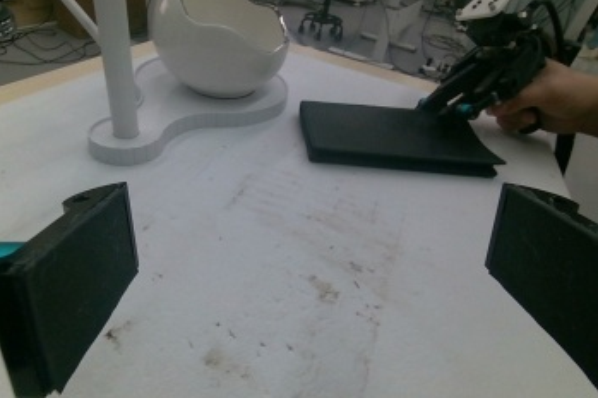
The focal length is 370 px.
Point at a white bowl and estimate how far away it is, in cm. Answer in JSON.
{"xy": [218, 33], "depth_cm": 31.5}
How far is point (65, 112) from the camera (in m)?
0.338
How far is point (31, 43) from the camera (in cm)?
209.5
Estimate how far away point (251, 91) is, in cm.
37.7
